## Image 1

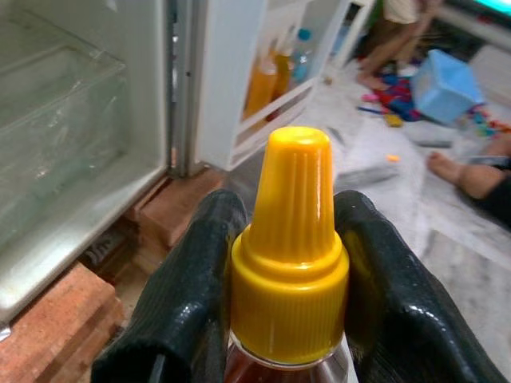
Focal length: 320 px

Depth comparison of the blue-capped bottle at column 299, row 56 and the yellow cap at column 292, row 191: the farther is the blue-capped bottle.
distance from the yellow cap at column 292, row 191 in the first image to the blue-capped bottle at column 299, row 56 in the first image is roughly 731 mm
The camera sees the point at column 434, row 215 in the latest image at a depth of 1129 mm.
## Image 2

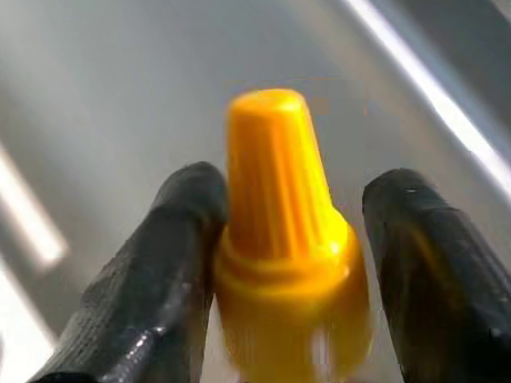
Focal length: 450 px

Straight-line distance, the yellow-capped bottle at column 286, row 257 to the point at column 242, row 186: 13 mm.
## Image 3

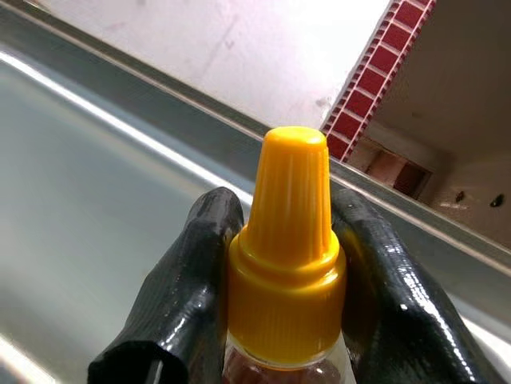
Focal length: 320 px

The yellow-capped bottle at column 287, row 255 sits 65 mm from the camera.
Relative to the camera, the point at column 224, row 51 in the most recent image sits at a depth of 725 mm.
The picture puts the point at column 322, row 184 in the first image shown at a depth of 65 mm.
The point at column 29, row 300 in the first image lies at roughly 500 mm from the camera.
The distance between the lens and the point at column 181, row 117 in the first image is 592 mm.
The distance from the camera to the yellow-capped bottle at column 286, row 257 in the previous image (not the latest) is 73 mm.
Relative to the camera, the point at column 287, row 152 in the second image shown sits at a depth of 71 mm.
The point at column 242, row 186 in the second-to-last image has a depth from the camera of 74 mm.
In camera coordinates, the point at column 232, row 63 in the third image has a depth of 725 mm.
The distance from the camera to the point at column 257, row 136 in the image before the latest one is 71 mm.
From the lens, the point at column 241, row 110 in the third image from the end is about 556 mm away.
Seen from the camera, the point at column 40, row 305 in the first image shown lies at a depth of 522 mm.
